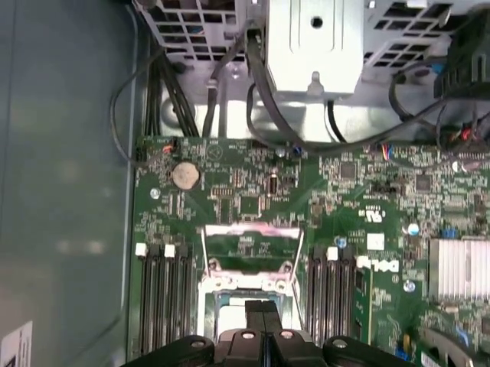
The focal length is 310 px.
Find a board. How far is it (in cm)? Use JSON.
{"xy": [354, 202], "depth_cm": 23.0}
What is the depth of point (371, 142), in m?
0.22
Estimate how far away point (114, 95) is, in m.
0.20
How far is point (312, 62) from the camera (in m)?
0.15
